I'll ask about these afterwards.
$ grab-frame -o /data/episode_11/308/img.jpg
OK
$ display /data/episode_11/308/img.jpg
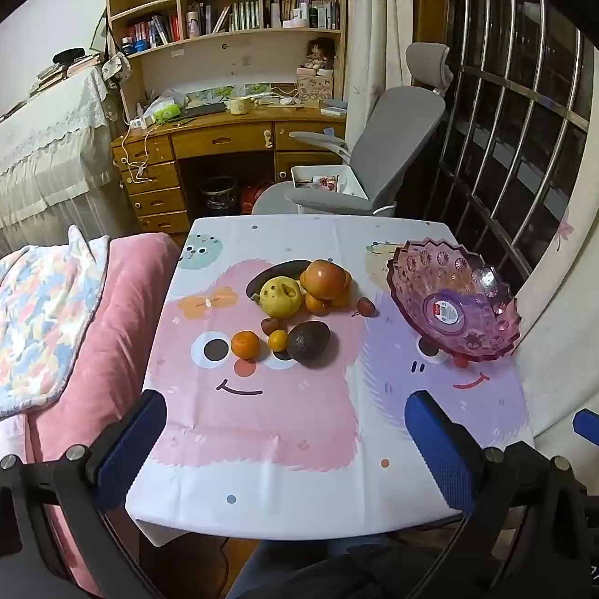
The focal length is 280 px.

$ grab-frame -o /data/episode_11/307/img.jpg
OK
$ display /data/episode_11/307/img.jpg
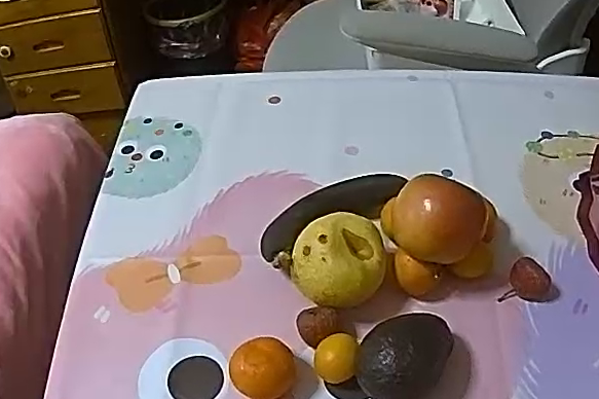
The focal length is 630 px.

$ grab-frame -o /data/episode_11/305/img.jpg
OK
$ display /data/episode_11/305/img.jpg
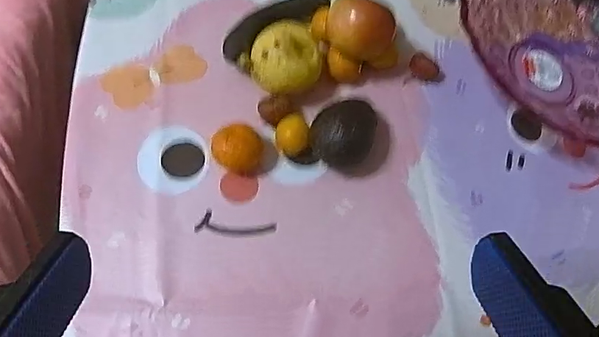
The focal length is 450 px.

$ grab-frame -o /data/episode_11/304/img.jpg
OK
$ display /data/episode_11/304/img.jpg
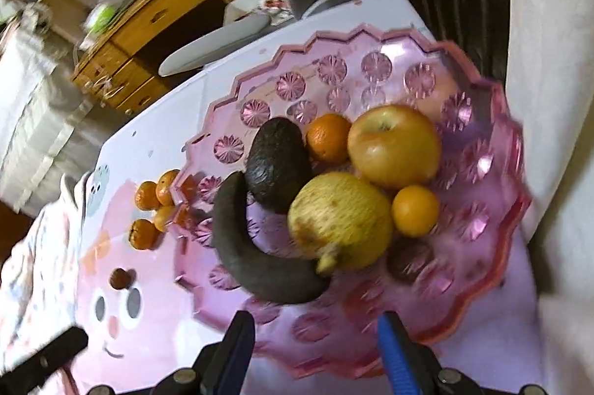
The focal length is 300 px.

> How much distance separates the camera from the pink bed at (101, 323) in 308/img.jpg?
65.0 cm
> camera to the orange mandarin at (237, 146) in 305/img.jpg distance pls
38.4 cm
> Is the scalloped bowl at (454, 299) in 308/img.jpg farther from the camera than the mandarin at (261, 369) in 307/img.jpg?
Yes
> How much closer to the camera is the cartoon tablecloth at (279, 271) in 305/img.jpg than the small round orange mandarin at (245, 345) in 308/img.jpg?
5.7 cm
